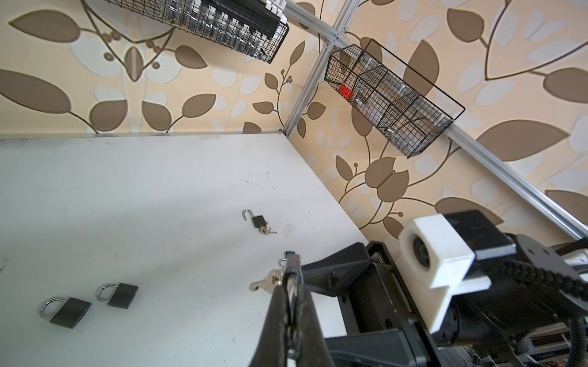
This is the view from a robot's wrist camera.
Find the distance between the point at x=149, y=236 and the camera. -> The point at x=149, y=236 sits about 421 mm away.
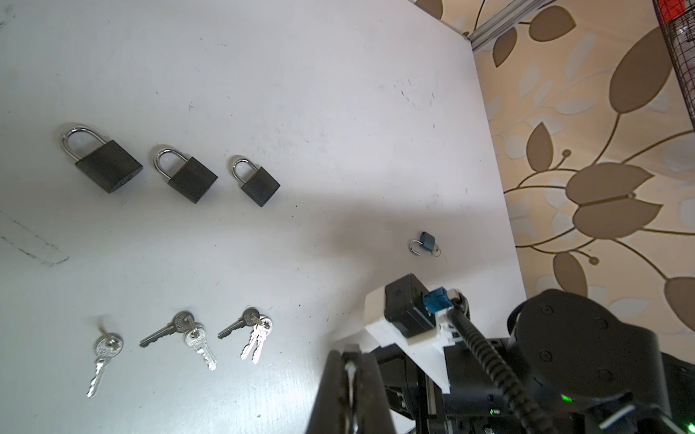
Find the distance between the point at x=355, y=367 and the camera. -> The point at x=355, y=367 sits about 85 mm away.
